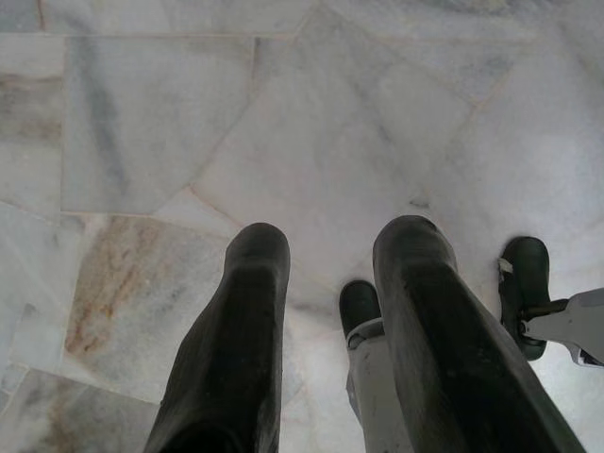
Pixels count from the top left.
The camera's distance to pixel [257, 90] comes out to 61 cm.
The segment joining pixel [555, 77] and pixel [293, 412] has a length of 66 cm.
Taking depth into account, pixel [343, 239] and pixel [473, 81] are 31 cm apart.
